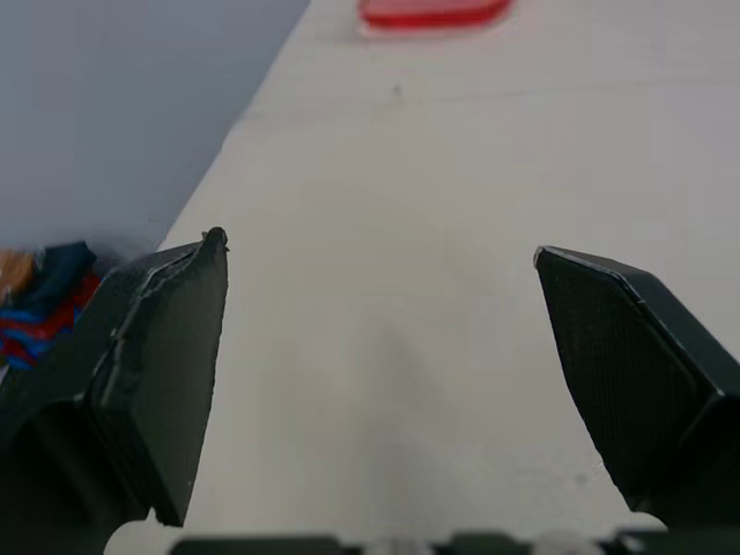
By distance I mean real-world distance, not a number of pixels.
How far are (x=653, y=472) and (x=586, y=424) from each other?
0.052 ft

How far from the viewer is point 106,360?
0.187 ft

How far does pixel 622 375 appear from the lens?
70 millimetres

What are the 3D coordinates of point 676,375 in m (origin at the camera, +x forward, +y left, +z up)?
(0.060, -0.041, -0.013)

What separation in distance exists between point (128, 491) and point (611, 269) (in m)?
0.081

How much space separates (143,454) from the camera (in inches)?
2.34

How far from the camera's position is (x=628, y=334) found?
0.225ft

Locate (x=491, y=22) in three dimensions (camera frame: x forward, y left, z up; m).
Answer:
(0.442, -0.121, 0.247)

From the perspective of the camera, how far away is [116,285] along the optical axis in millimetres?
67

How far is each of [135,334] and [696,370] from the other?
7.3 cm

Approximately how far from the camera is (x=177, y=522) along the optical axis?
6.7 centimetres

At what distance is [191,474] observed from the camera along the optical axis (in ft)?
0.237

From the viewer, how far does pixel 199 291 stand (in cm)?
7.9

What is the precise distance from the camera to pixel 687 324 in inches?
2.51

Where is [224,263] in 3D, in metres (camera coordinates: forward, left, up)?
(0.096, 0.030, 0.003)
